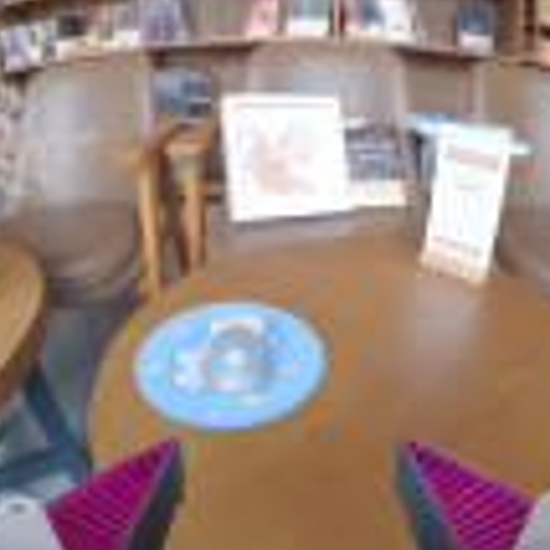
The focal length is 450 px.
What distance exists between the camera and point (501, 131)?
0.866 metres

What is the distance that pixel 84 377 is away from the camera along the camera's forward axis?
1190 millimetres

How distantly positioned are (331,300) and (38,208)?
3.286ft

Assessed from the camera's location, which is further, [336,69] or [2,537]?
[336,69]

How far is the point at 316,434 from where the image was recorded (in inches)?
15.51

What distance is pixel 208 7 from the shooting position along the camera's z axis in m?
1.953

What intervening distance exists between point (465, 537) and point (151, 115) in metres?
1.250

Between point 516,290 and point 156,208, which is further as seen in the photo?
point 156,208

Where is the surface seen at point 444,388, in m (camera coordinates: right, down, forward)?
(0.176, 0.118, 0.437)

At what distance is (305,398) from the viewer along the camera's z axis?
0.433 metres

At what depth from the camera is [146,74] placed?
1146mm

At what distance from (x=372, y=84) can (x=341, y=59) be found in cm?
11.2

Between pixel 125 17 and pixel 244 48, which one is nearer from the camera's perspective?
pixel 125 17

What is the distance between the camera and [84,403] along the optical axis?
1099 mm

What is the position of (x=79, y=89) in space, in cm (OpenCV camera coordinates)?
(-57.8, -54.1, 115.3)

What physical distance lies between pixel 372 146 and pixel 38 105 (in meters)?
0.985

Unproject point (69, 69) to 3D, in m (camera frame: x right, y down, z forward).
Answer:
(-0.620, -0.612, 1.143)

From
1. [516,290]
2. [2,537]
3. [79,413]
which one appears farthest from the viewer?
[79,413]

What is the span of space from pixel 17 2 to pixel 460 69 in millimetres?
2334

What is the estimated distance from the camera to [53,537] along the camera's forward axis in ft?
0.272

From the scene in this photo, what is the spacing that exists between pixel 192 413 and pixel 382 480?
18.8 cm

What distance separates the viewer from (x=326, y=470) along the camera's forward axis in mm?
359

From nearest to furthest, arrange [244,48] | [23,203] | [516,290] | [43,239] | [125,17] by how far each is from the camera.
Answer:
[516,290], [43,239], [23,203], [125,17], [244,48]
